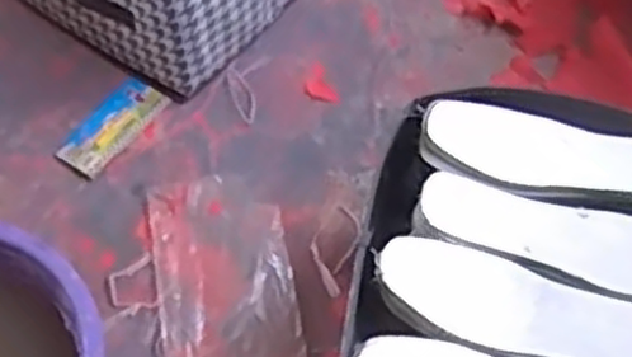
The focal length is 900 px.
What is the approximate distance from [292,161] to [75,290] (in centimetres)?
26.6

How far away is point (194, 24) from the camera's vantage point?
0.892 meters

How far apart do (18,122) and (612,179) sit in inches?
24.66

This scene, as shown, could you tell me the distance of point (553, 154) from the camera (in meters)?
0.720

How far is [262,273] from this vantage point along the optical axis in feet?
2.874

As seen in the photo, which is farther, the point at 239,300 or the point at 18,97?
the point at 18,97

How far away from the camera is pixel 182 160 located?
94.6cm

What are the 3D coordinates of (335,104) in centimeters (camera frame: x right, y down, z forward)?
(2.1, -7.9, 97.2)

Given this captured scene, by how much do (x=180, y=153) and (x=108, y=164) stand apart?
0.075 m

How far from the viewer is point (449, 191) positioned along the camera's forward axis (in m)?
0.694

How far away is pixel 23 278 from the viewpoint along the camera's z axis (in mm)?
835

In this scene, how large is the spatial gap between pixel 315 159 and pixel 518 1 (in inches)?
12.71

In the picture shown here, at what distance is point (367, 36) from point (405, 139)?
0.322 m

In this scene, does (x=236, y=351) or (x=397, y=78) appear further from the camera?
(x=397, y=78)

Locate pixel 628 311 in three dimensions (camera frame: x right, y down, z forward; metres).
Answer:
(0.226, 0.096, 0.636)

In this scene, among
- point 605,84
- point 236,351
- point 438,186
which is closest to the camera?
point 438,186

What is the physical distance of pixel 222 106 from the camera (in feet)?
3.219

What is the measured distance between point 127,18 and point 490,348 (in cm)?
52.6

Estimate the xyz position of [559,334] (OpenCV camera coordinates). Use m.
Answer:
(0.171, 0.110, 0.623)

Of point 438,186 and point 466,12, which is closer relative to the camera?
point 438,186

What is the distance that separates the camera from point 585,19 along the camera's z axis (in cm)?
103.3

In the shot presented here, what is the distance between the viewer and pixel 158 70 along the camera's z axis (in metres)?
0.957

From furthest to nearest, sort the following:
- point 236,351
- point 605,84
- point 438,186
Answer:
point 605,84, point 236,351, point 438,186
